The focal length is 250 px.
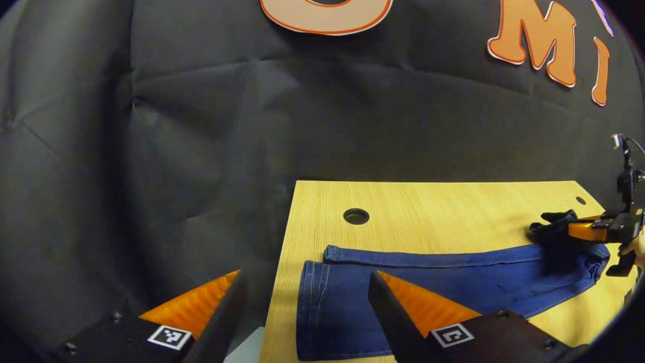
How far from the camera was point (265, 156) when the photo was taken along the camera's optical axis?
1.765 feet

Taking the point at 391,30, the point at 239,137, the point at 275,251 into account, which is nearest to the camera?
the point at 391,30

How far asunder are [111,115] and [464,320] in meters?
0.573

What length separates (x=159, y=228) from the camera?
0.484 meters

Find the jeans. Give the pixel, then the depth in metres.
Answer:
(428, 276), 0.359 metres

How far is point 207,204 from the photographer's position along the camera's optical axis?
54.2 centimetres

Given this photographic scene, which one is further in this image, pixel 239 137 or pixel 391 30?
pixel 239 137

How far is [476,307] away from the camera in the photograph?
28.9 centimetres

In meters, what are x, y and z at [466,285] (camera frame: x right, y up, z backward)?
(0.256, -0.207, -0.334)

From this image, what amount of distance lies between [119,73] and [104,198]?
29.0cm

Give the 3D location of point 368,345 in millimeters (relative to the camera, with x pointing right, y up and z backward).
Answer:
(65, -247, -249)

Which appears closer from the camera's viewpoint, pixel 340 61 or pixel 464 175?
pixel 340 61

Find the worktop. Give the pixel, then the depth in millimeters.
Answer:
(428,200), 566 millimeters

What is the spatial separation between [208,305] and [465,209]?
0.602 m

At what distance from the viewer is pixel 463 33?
343 millimetres

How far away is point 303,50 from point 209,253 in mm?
608

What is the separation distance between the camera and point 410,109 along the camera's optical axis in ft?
1.586

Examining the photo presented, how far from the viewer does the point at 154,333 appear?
0.058m

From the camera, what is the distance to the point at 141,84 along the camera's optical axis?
33.5 centimetres
